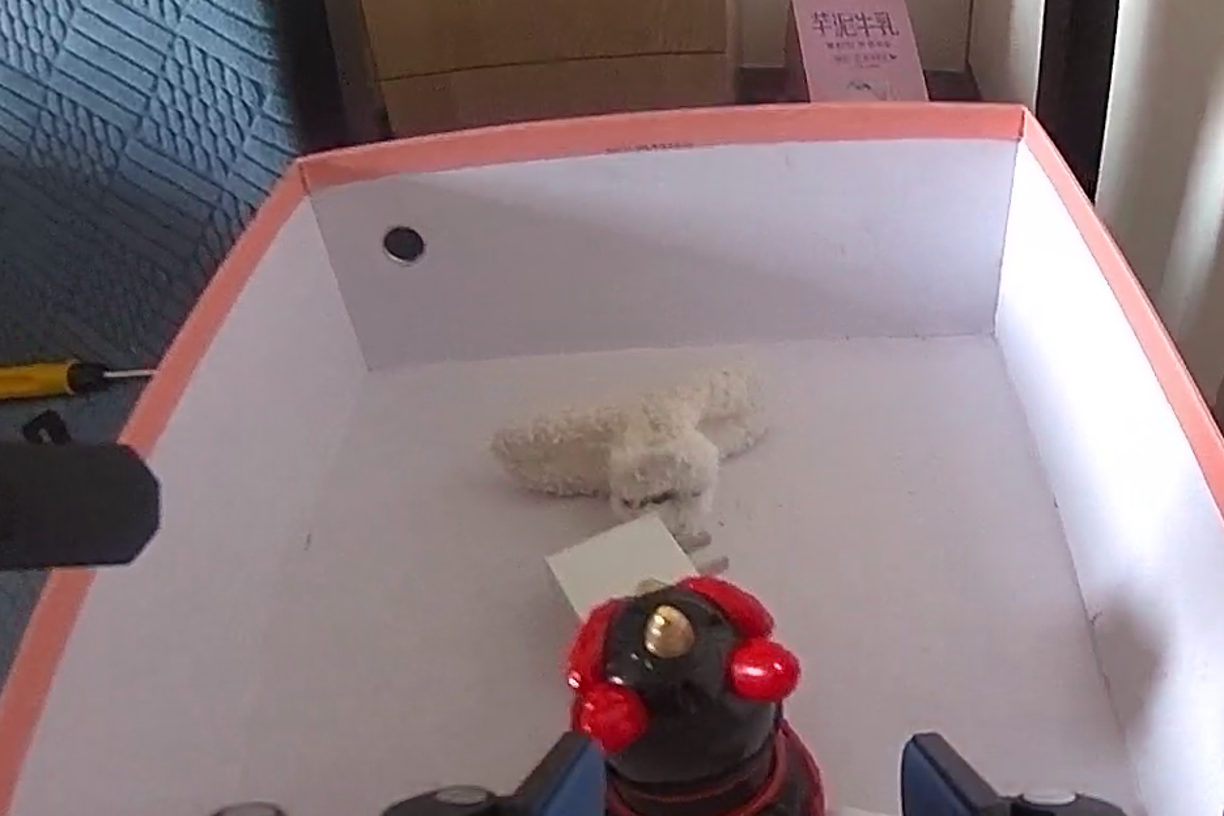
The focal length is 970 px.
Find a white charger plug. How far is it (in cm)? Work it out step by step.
Location: (612, 559)
Edge pixels: (561, 591), (675, 541)
Size in pixels = sqrt((675 - 561)^2 + (591 - 541)^2) = 124 px
Actual size ≈ 4.1 cm
Distance = focal length * actual size / size in pixels = 970 * 4.1 / 124 = 32.1 cm
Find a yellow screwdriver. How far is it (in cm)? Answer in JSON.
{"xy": [37, 378], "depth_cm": 41.4}
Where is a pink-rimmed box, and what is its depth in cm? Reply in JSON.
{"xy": [204, 629], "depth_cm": 28.0}
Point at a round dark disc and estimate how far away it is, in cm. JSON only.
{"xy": [403, 245], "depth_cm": 36.6}
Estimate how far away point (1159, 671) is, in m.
0.271
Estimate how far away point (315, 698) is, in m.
0.313
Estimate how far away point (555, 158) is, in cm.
34.2
